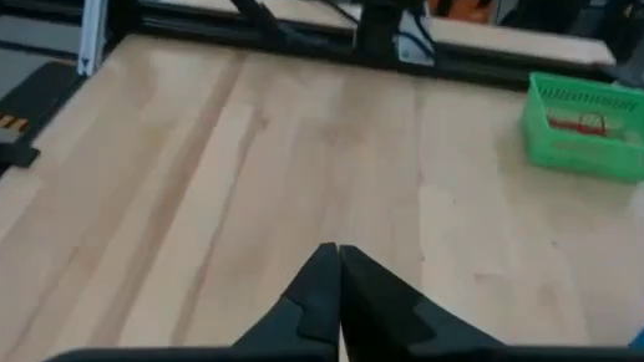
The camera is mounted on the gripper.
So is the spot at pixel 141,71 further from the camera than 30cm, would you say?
Yes.
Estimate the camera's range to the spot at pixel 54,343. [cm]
28.4cm.
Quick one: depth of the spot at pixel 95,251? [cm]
33.8cm.
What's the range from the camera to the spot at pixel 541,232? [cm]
41.4cm.
